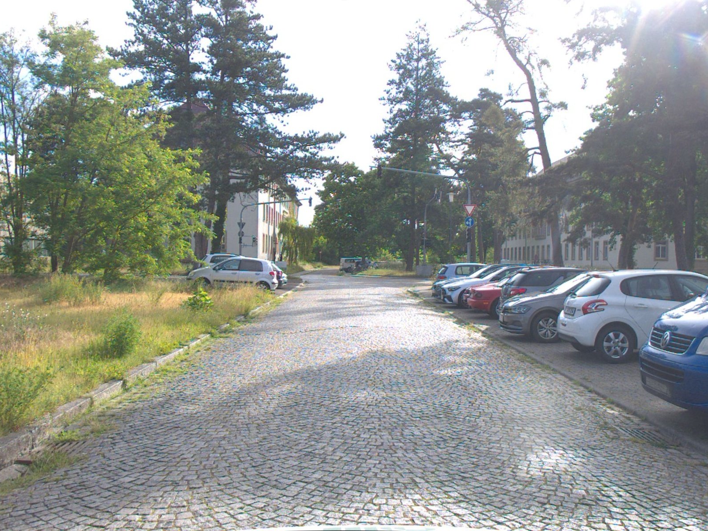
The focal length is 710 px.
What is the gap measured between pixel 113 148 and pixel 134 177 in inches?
55.0

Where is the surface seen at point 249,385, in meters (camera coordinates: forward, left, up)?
(8.81, 1.29, -1.41)

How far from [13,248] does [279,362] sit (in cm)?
1878

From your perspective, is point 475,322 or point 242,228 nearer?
point 475,322

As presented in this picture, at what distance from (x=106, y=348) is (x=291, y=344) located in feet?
12.5

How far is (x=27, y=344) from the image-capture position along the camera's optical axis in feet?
33.2

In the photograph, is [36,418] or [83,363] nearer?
[36,418]

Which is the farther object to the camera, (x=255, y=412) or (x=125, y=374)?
(x=125, y=374)

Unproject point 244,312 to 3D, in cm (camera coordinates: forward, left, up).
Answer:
(1963, 302, -122)

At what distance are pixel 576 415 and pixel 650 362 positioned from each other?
39.2 inches

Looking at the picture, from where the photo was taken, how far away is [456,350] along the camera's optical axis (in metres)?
12.8

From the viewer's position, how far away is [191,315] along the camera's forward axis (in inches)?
597

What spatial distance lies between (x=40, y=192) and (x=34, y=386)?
874 inches

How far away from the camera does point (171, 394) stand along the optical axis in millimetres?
8400

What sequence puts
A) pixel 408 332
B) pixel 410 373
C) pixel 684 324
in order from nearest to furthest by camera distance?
pixel 684 324
pixel 410 373
pixel 408 332

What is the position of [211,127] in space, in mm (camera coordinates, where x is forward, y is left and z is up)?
(47098, 9419, 8714)

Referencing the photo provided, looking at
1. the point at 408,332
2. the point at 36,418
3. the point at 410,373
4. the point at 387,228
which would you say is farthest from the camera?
the point at 387,228

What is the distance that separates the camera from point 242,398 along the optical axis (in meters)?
8.05

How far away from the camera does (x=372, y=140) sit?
75.2 m

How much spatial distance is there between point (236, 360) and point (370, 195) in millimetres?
62418

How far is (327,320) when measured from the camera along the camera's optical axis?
59.4 ft

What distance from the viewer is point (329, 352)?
470 inches

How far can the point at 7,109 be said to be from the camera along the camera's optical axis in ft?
98.4
